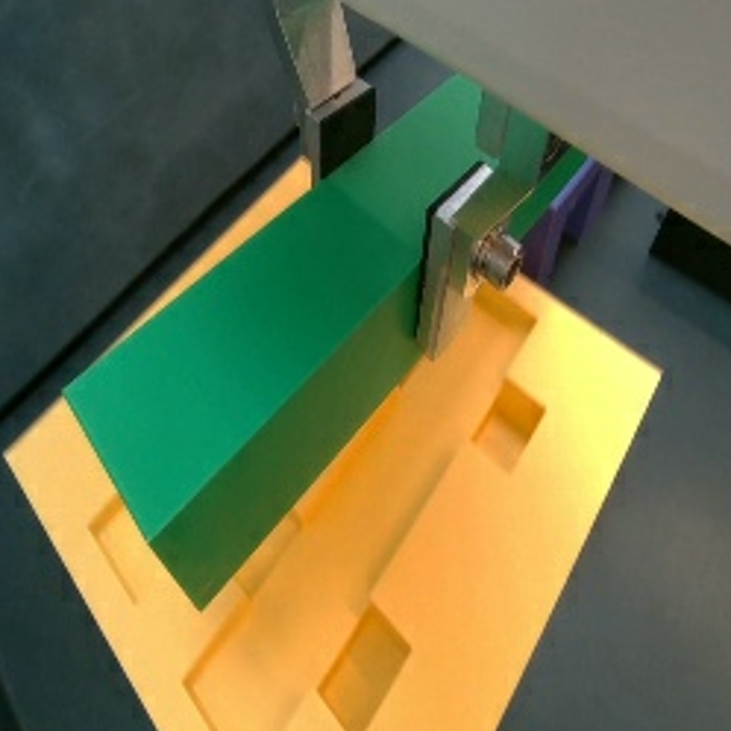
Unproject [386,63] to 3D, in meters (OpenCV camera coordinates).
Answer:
(0.020, -0.218, 0.442)

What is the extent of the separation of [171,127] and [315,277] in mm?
287

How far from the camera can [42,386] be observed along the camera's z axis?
12.07 inches

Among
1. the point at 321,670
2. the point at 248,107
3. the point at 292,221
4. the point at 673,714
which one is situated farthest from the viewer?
the point at 248,107

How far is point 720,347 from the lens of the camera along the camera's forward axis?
28.7 centimetres

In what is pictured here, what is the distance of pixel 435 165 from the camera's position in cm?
14.0

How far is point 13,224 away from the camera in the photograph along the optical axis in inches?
11.51

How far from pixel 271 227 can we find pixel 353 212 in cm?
2.3

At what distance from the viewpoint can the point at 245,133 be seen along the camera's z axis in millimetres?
370

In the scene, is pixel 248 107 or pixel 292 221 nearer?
pixel 292 221

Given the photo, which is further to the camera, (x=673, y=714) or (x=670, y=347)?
(x=670, y=347)

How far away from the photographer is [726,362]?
0.282m

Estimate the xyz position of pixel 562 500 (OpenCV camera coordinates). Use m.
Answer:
(0.085, 0.044, 0.198)

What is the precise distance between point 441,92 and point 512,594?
5.71 inches

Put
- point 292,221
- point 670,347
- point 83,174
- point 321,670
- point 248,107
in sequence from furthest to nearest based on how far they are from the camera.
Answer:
1. point 248,107
2. point 83,174
3. point 670,347
4. point 321,670
5. point 292,221

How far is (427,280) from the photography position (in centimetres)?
12.0

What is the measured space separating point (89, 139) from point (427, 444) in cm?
28.0

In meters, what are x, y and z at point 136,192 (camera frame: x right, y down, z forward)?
(-0.166, -0.094, 0.330)

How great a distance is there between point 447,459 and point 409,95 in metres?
0.293

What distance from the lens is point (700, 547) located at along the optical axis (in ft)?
0.778

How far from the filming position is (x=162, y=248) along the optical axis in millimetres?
340

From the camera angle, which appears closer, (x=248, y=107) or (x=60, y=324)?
(x=60, y=324)

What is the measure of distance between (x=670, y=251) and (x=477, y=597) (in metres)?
0.243
